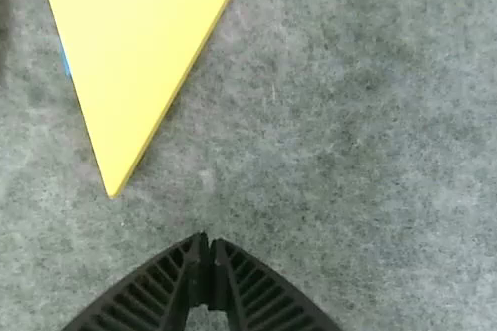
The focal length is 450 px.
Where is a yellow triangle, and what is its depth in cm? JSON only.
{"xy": [138, 4], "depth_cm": 12.9}
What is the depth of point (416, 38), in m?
0.15
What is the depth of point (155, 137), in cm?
13.5
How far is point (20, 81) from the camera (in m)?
0.13
